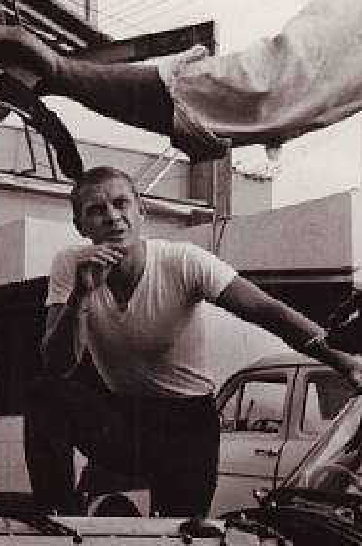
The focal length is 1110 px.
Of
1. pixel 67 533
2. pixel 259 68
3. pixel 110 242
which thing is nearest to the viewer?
pixel 259 68

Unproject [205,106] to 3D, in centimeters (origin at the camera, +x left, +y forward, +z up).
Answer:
(-3, 143, 21)

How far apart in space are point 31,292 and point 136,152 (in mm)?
7540

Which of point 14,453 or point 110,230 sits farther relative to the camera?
point 14,453

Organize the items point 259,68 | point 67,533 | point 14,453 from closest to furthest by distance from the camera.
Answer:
1. point 259,68
2. point 67,533
3. point 14,453

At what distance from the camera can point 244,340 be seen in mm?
9894

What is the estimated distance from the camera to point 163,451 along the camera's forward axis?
10.2 ft

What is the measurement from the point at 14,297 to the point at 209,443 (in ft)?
23.1

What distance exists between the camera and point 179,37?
383cm

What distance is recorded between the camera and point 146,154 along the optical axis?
17.5m

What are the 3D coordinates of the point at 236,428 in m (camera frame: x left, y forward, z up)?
(-0.34, 6.72, -0.94)

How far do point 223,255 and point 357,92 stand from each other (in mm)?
10895

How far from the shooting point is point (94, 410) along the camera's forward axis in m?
3.03

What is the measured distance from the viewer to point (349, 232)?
448 inches

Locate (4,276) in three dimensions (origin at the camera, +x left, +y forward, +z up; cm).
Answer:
(198, 1245, -4)

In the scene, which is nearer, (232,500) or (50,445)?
(50,445)

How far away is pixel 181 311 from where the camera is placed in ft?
10.7

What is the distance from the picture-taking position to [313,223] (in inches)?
464

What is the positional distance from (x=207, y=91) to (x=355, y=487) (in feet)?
4.63

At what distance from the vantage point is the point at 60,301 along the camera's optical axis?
10.9 ft

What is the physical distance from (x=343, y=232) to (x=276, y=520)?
360 inches

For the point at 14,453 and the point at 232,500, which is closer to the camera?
the point at 232,500

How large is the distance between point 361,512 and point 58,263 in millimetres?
1414
